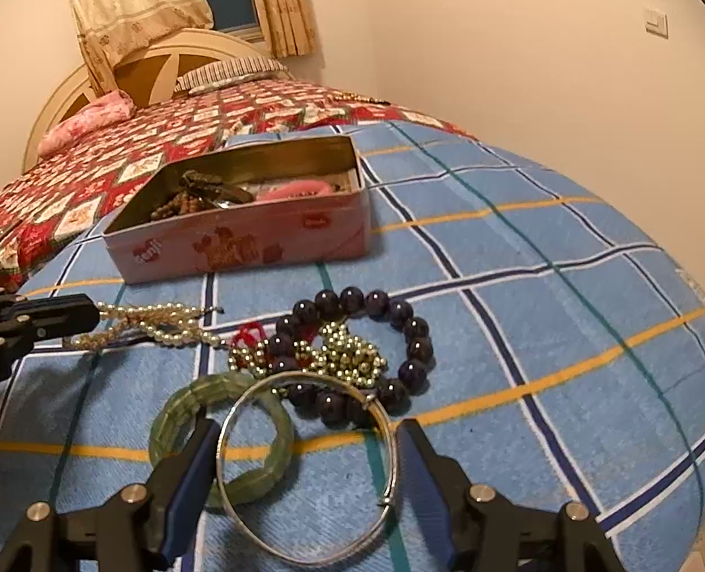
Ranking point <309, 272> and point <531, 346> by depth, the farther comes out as point <309, 272>.
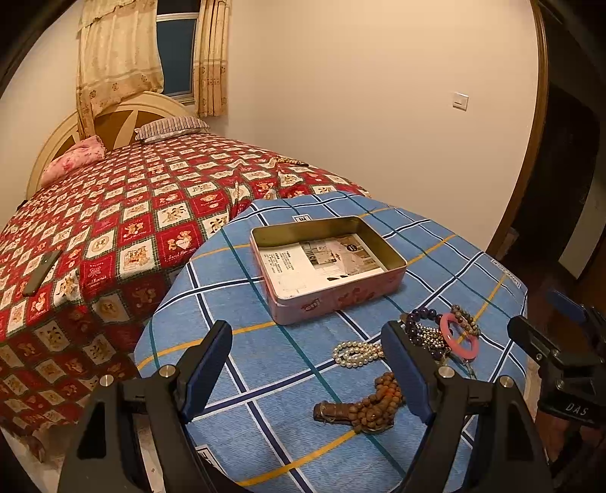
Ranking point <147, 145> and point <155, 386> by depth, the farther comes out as point <147, 145>.
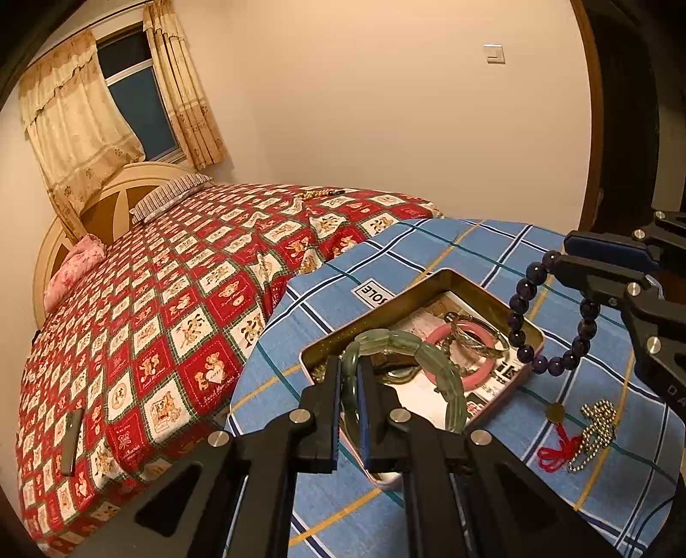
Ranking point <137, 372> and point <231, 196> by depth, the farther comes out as point <231, 196>.
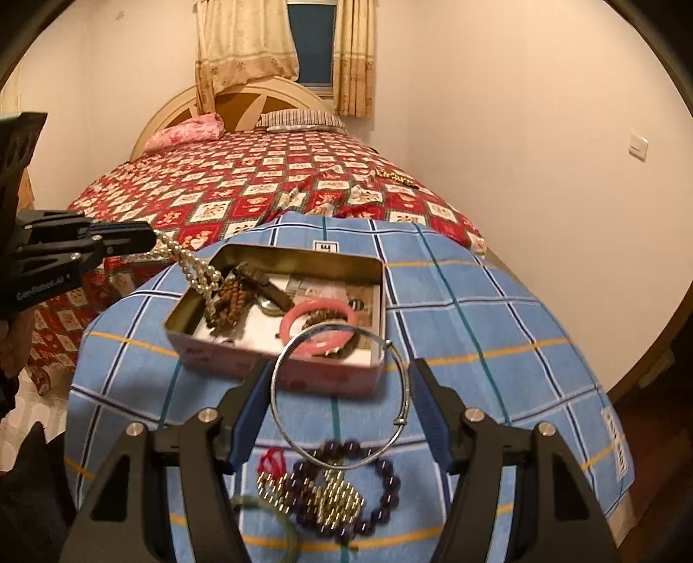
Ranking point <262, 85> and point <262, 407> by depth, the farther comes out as point <262, 85>.
